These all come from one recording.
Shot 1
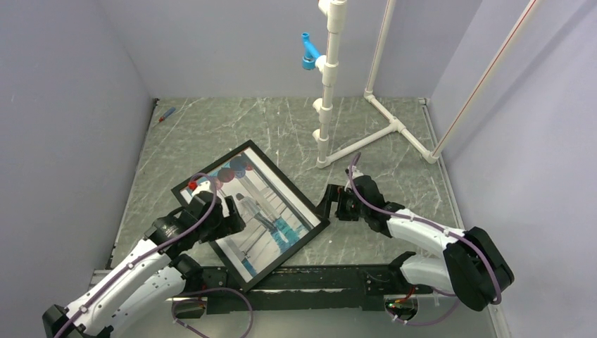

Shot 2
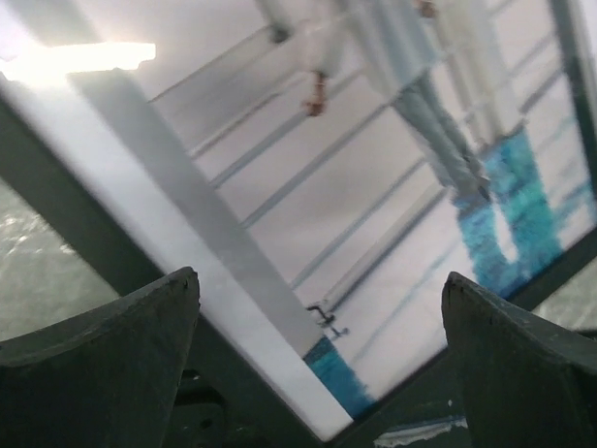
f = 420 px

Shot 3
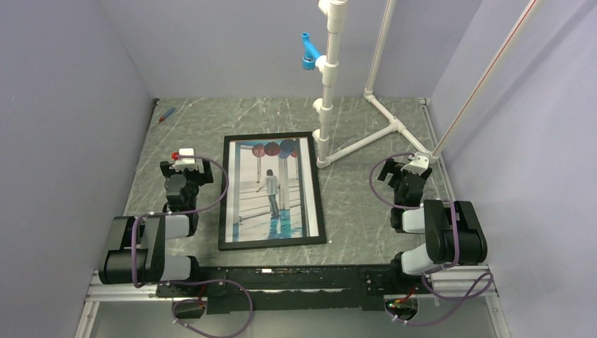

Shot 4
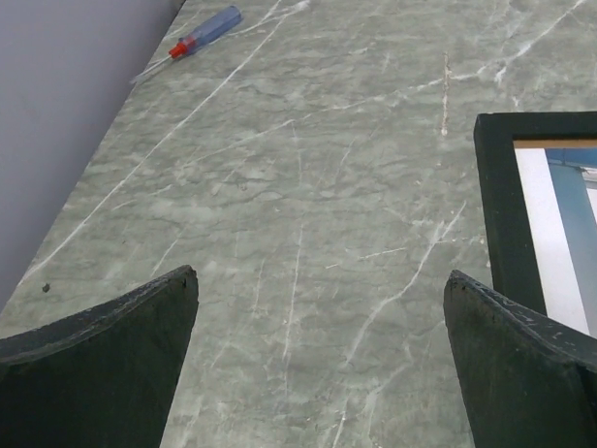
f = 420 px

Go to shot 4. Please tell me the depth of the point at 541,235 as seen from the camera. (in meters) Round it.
roughly 0.23 m
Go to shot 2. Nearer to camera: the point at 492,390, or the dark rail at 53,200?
the point at 492,390
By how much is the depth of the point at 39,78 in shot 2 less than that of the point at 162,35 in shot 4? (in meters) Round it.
0.31 m
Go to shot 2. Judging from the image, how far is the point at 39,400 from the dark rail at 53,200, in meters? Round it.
roughly 0.13 m
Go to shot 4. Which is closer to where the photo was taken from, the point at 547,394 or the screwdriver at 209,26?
the point at 547,394
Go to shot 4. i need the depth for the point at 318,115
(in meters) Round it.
roughly 0.34 m
